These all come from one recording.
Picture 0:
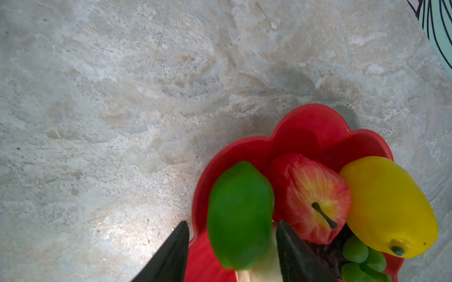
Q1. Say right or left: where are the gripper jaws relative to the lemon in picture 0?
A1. left

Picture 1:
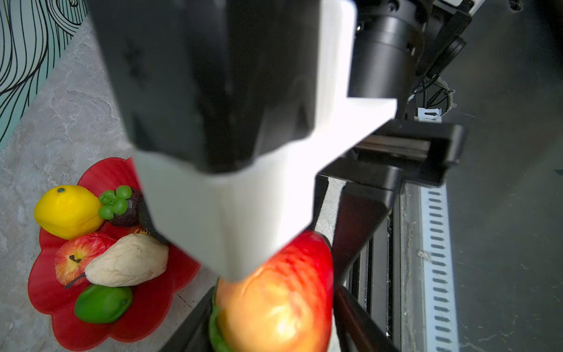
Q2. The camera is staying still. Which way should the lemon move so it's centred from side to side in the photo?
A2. right

